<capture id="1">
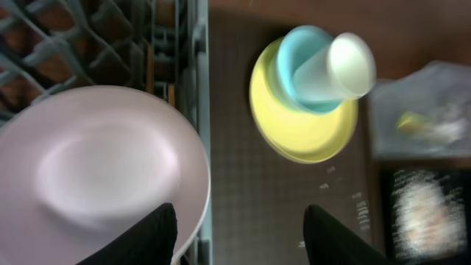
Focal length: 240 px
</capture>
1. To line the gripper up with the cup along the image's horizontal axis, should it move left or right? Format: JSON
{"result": "right"}
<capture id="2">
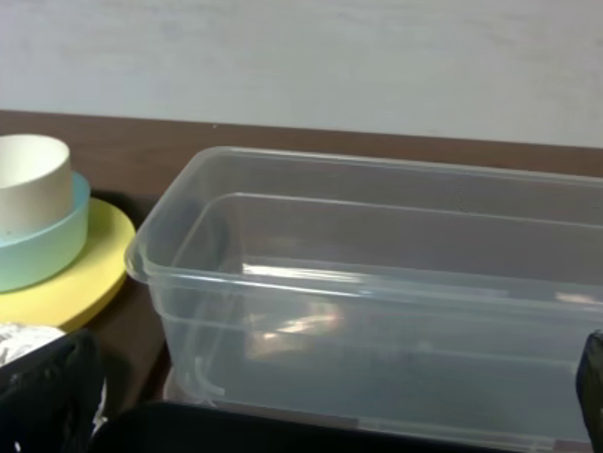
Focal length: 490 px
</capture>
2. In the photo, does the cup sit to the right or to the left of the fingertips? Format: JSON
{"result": "left"}
